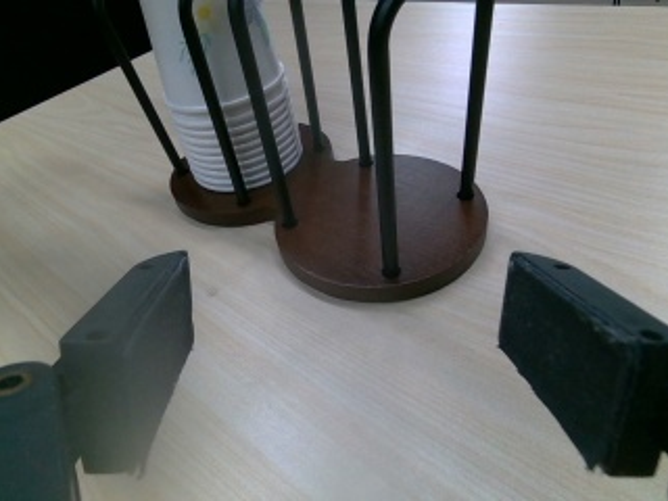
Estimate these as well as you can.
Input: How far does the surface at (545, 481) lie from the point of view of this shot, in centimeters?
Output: I'd say 14.2 centimeters.
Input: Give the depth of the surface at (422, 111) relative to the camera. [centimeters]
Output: Depth: 33.1 centimeters.
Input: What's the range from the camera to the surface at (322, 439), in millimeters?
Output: The camera is 160 millimeters from the surface at (322, 439).
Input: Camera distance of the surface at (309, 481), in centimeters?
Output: I'd estimate 15.0 centimeters.
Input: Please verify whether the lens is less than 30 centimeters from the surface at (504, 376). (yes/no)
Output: yes
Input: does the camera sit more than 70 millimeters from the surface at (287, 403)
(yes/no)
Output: yes
